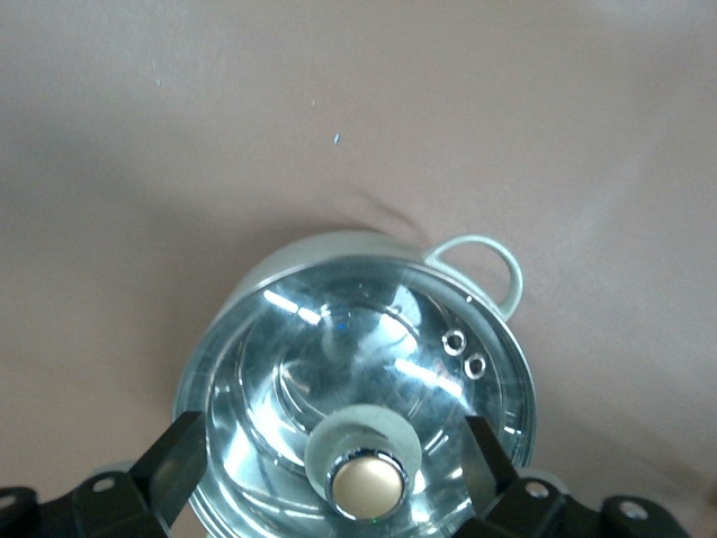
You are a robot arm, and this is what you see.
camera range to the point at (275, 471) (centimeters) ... 29.4
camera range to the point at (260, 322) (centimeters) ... 27.5
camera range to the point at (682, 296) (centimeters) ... 42.9
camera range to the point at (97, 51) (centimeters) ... 35.8
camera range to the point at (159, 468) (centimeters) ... 11.6
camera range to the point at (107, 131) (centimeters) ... 36.9
